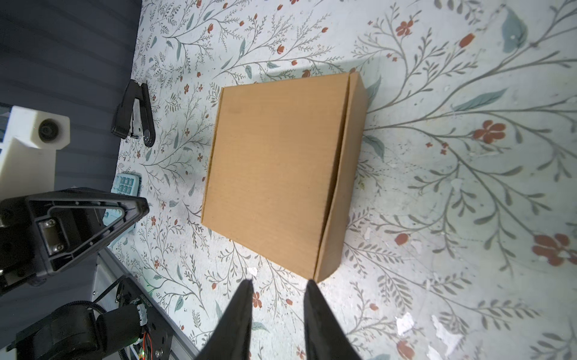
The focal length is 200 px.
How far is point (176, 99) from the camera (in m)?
0.40
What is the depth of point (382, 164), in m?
0.18
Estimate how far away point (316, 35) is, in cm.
22.9
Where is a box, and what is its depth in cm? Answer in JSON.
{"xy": [283, 160], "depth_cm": 17.7}
